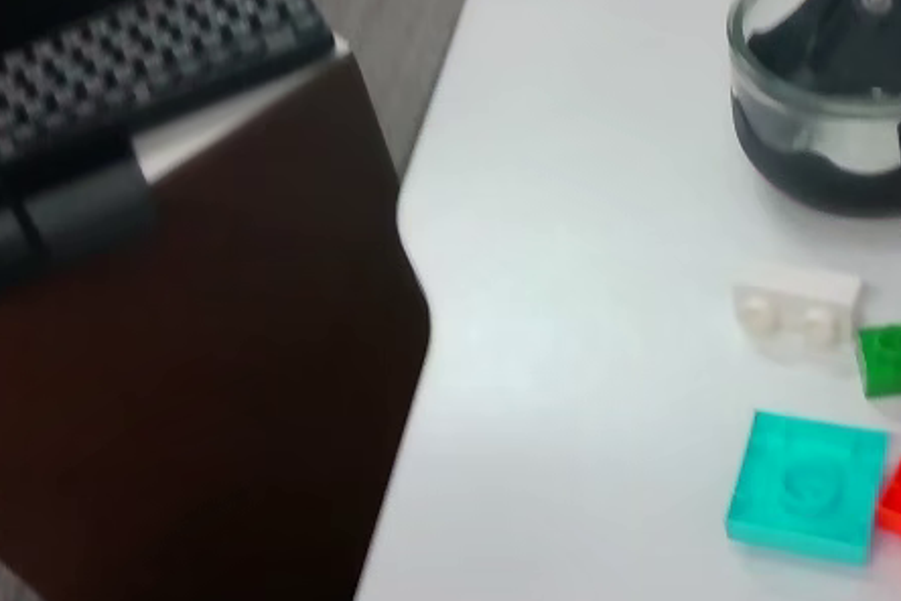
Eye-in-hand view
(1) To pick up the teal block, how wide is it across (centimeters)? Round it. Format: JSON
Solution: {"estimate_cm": 3}
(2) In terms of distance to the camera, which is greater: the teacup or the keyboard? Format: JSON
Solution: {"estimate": "keyboard"}
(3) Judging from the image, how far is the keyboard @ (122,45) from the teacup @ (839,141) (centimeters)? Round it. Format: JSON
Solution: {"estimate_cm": 56}
